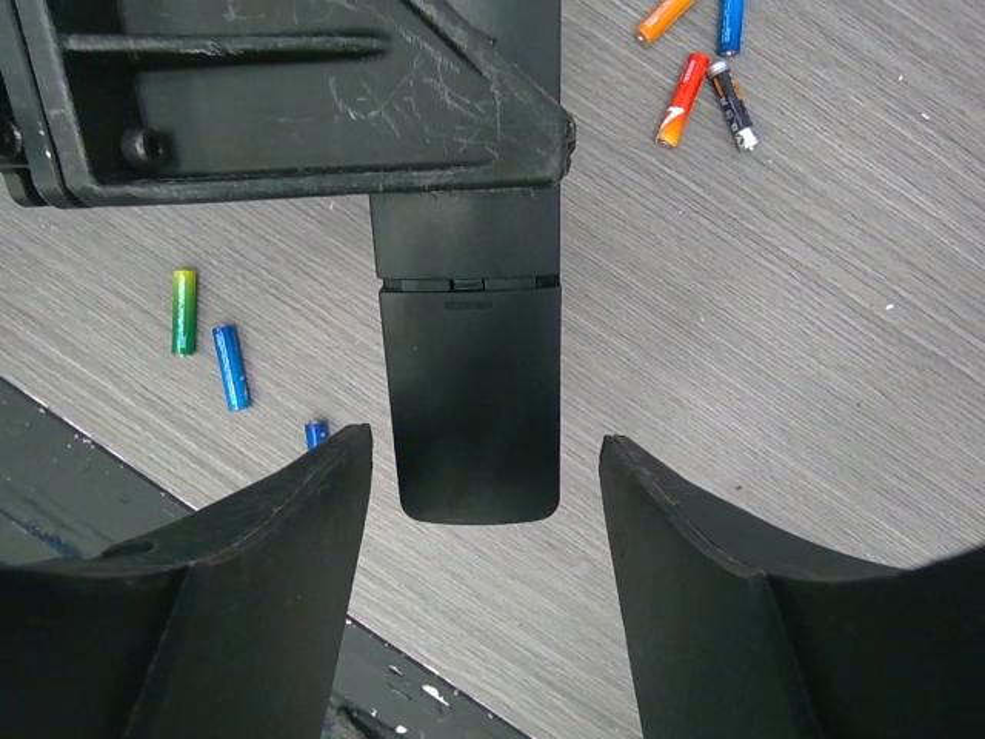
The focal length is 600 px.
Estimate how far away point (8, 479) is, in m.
0.319
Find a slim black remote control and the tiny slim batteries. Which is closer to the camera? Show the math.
Slim black remote control: at (470, 401), depth ≈ 13.0 cm
Tiny slim batteries: at (230, 367), depth ≈ 30.0 cm
Compare the depths: 13.0 < 30.0
Answer: slim black remote control
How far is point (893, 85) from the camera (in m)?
0.282
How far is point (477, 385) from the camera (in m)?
0.129
